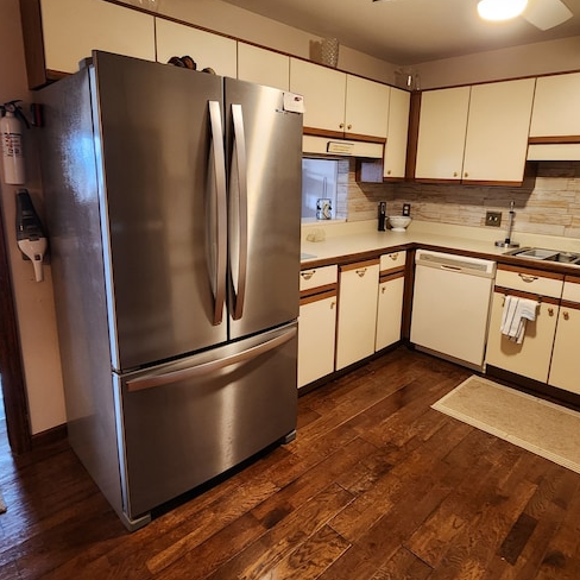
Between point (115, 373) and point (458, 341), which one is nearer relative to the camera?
point (115, 373)

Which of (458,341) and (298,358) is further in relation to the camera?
(458,341)

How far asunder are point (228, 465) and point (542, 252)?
2.58m

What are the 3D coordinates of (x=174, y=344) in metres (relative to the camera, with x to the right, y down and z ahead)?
(-0.45, 0.21, 1.66)

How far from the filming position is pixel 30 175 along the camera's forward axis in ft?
6.54

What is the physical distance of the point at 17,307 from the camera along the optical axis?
2094 mm

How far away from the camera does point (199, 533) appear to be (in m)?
1.77

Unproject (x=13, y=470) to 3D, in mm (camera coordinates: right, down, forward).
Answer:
(-1319, 856, 2138)

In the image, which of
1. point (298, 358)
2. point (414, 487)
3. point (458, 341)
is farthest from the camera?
point (458, 341)

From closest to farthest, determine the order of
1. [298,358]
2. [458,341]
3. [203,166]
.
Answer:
[203,166] → [298,358] → [458,341]

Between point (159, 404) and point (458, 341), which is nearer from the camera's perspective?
point (159, 404)

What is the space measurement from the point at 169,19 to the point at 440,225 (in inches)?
106

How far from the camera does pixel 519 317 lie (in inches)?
104

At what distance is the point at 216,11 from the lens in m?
2.37

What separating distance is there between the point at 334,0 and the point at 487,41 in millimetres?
1334

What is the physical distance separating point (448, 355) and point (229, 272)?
2140 millimetres

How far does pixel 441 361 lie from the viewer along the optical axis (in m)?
3.22

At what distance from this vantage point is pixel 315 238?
3147 millimetres

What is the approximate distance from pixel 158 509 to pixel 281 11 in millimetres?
2807

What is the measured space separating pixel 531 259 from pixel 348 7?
197cm

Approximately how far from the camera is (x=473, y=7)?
88.0 inches

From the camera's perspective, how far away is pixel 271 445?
224 cm

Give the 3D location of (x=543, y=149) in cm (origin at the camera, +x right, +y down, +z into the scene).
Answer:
(176, -98, 269)
